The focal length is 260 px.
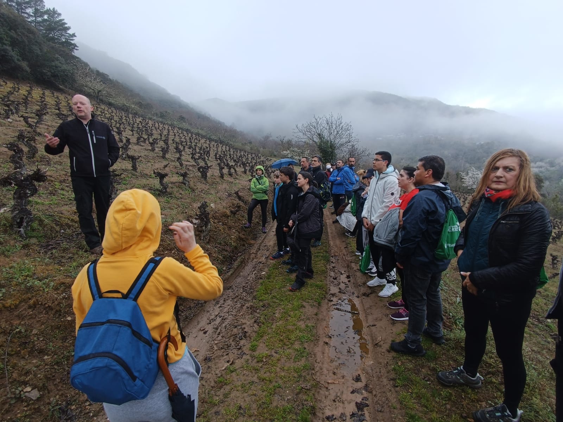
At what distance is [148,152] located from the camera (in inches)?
597

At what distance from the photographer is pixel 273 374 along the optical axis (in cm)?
295

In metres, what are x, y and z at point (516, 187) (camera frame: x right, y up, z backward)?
(1.78, 0.18, -1.98)

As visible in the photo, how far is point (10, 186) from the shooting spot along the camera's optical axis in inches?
210

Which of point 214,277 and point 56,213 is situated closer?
point 214,277

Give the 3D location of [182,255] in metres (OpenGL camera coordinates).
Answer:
(-2.13, -0.95, -5.59)

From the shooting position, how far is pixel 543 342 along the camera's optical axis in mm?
6207

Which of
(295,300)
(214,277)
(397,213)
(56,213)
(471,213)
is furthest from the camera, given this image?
(56,213)

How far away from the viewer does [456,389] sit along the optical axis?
258cm

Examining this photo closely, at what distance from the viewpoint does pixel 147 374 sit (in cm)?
124

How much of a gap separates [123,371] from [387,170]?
4.14 meters

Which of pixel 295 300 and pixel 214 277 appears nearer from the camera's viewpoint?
pixel 214 277

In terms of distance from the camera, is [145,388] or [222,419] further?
[222,419]

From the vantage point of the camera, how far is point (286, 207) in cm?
516

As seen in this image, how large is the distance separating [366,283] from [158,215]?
4410 mm

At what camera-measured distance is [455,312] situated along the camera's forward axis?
13.3 feet

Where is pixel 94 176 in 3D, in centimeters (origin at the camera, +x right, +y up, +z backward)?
(-274, 51, -382)

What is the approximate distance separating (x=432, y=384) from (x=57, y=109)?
25.9 metres

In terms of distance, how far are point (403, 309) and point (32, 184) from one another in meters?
6.32

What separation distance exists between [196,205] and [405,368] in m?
7.03

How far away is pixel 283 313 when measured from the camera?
403 cm

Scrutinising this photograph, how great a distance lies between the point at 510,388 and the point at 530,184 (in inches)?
64.0

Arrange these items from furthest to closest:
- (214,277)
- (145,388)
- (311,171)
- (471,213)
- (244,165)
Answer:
(244,165) → (311,171) → (471,213) → (214,277) → (145,388)
